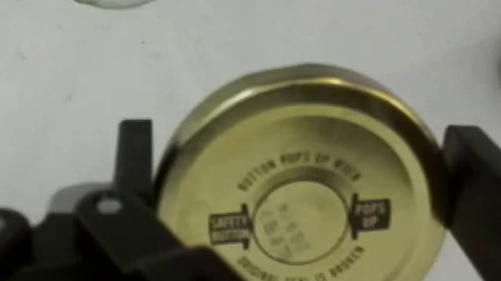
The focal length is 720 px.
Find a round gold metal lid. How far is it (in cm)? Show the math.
Position in the image: (297, 175)
Endpoints: (198, 105), (429, 268)
Apparent size = √((429 - 198)² + (268 - 105)²) = 283 px
Physical size ≈ 6.2 cm
Depth = focal length · physical size / apparent size = 720 · 6.2 / 283 = 15.8 cm
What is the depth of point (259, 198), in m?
0.150
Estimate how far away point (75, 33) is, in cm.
38.6
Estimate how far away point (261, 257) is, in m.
0.152
